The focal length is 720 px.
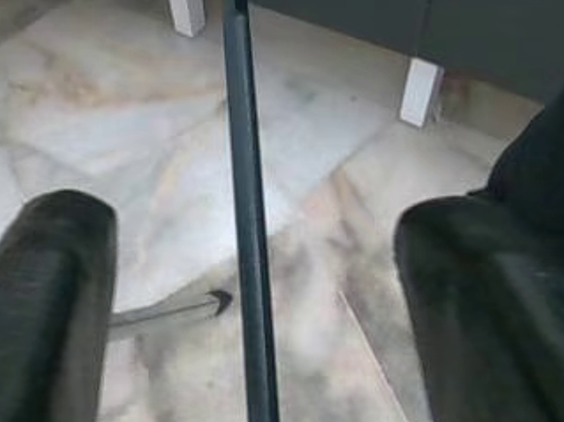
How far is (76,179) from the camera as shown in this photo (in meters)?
0.97

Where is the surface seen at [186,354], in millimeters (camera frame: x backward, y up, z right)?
(-855, -170, -113)

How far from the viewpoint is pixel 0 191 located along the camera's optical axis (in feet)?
3.18

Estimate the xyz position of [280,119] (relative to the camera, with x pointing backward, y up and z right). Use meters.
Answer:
(-1.016, 0.130, -0.003)

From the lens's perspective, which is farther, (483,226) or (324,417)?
(324,417)

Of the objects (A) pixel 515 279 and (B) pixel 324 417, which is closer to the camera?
(A) pixel 515 279

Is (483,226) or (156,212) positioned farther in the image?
(156,212)

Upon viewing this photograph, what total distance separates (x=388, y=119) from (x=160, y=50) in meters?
0.36

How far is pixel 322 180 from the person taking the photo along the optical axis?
0.96 metres

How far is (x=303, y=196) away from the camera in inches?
37.55

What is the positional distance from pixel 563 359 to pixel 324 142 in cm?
93.6

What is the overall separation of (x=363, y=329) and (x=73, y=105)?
0.53 m

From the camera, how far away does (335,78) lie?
1.05 metres

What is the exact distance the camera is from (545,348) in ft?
0.22

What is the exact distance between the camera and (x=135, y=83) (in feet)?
3.46

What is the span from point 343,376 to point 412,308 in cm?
76.2

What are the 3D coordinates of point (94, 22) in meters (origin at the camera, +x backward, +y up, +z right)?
(-1.126, 0.305, -0.301)

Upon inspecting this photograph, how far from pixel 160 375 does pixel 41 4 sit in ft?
2.20

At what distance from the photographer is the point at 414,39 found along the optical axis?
78.8cm

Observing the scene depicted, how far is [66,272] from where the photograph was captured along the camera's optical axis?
7.3 centimetres

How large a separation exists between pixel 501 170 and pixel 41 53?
2.913 ft
